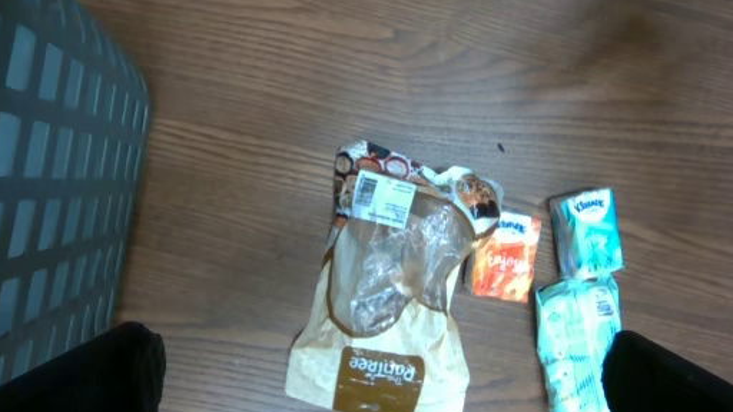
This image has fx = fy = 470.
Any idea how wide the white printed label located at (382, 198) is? 48 millimetres
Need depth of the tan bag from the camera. 375 millimetres
